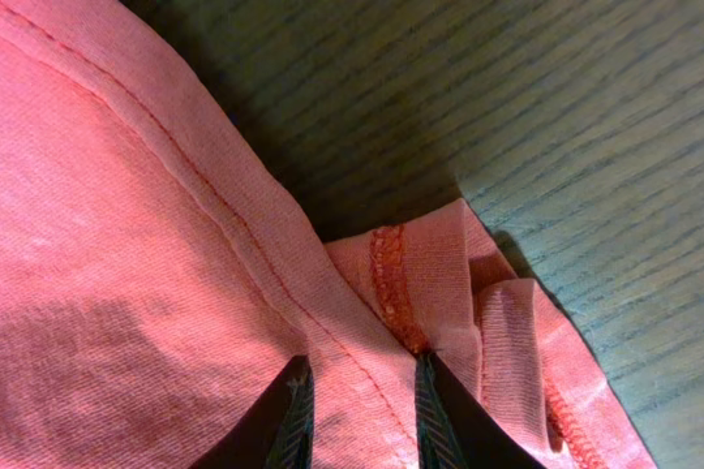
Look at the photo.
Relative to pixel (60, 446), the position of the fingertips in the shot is higher.
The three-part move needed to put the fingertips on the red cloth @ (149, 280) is 4.9 centimetres left, 2.0 centimetres up and 1.2 centimetres forward.
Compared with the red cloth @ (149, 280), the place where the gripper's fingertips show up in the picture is lower.
